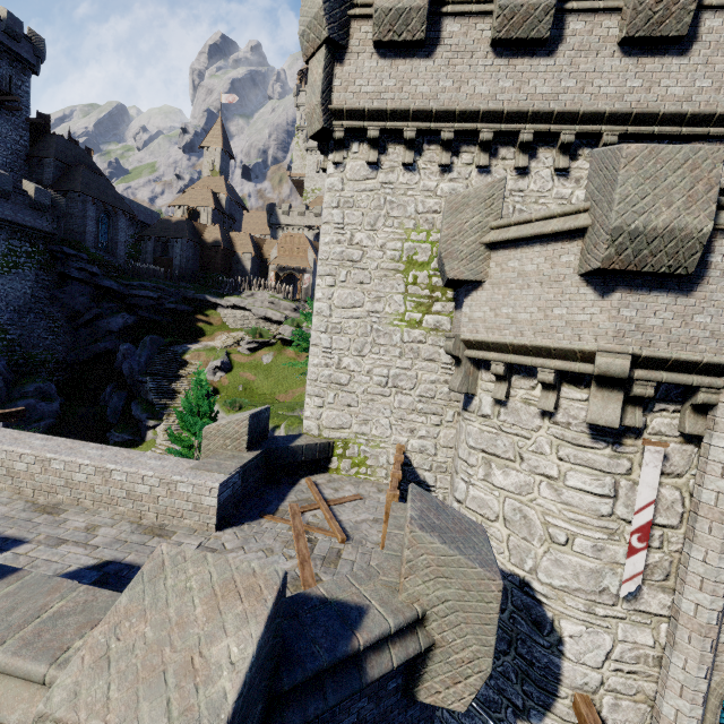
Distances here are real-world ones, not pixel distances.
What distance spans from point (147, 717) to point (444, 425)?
8.83 m

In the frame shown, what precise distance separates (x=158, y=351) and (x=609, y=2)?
38.9m

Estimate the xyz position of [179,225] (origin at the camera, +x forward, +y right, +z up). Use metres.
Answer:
(47.19, -23.81, 17.77)

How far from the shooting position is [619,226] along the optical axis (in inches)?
216

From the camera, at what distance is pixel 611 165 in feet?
18.7

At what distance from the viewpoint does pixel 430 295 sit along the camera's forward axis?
10.2m

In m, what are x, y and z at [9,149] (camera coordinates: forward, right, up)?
(33.66, -32.76, 19.72)

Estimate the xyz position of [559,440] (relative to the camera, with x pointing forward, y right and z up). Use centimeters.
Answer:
(714, 389, -155)

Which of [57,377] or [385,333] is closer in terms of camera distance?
[385,333]

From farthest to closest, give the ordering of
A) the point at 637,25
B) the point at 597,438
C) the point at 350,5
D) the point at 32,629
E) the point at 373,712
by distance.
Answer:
1. the point at 350,5
2. the point at 637,25
3. the point at 597,438
4. the point at 373,712
5. the point at 32,629

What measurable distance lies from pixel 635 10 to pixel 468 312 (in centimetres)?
794

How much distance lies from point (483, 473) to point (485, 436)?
877 mm

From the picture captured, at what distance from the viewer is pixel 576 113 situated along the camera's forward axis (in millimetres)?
9039

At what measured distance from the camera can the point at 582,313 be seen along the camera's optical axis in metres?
6.43

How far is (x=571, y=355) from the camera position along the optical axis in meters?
6.63

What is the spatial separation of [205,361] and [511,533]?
33.7 metres

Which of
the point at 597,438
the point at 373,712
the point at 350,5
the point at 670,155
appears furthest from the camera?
the point at 350,5

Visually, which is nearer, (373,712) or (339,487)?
(373,712)

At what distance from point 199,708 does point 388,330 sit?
883 cm

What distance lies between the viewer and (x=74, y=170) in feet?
118

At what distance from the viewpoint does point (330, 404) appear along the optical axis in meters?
10.9

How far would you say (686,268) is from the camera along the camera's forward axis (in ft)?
18.2

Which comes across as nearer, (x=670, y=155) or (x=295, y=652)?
(x=295, y=652)
